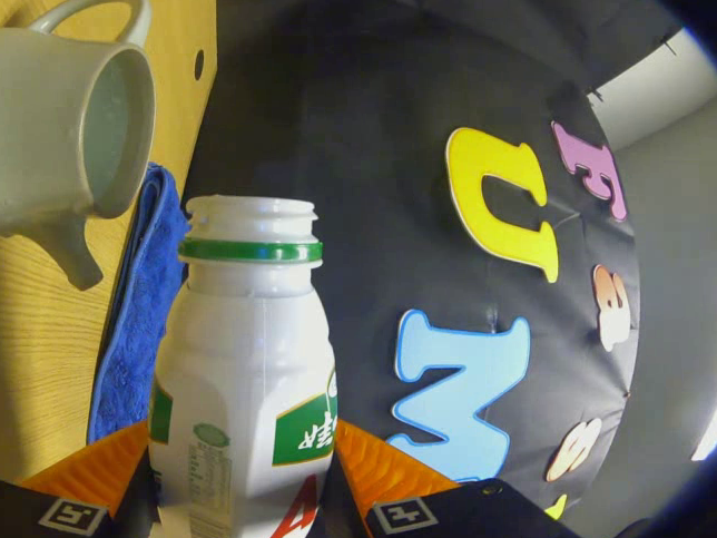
Operator: How much farther into the scene does the spot at pixel (444,217) lie than the spot at pixel (246,244)? Round it. Don't use digits.
Robot: Twenty inches
Operator: Give me the depth of the spot at pixel (13,287). Round it. Don't use digits.
Robot: Five inches
Operator: What's the depth of the spot at pixel (247,472) in this frame? Round it. Don't use digits.
Robot: Three inches
